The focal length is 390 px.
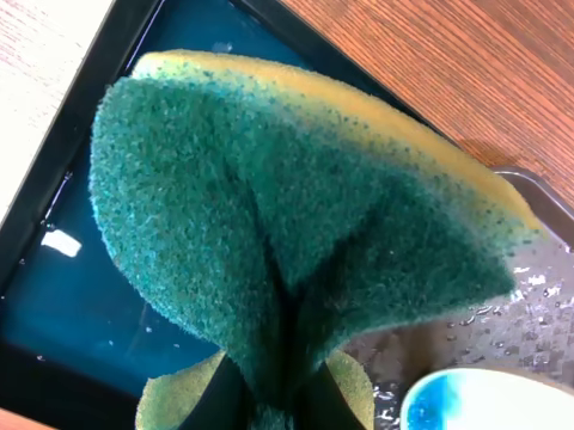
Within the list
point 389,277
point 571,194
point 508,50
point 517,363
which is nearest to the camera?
point 389,277

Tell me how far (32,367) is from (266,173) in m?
0.269

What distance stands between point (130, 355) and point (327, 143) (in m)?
0.251

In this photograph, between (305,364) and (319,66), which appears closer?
(305,364)

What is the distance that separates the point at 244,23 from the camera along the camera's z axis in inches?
7.79

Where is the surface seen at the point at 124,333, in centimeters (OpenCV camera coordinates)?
(-10.9, 8.0, 25.6)

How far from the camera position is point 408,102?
0.226 m

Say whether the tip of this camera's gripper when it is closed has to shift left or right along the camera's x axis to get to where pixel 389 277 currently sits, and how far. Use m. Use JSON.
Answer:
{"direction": "right", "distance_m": 0.021}

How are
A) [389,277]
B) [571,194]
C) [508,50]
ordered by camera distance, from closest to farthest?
[389,277]
[508,50]
[571,194]

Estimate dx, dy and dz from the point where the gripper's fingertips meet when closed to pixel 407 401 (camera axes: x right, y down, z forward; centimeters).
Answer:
(9.4, 10.7, 19.8)

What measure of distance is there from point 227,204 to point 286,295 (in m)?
0.020

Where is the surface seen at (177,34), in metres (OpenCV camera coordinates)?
(-0.056, -0.093, 0.196)

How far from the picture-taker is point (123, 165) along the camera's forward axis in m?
0.071

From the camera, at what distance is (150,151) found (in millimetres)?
70

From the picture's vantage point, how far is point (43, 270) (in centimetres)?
23.3

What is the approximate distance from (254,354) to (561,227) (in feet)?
0.878

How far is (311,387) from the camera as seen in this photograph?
0.066 metres

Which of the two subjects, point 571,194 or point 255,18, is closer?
point 255,18

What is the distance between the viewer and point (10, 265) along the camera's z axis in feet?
0.740

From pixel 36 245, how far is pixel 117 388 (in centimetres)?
11.8

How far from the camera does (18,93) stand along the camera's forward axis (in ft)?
0.658

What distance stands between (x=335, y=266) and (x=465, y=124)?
202 mm

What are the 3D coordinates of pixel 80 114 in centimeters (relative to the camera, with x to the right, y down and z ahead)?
(-10.6, -5.2, 19.6)

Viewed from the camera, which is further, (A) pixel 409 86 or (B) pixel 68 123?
(A) pixel 409 86

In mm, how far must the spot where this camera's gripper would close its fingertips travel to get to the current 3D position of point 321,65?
160

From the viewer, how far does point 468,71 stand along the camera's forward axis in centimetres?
22.3

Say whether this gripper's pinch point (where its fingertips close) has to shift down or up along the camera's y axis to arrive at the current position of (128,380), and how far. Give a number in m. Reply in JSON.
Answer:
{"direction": "down", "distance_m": 0.083}
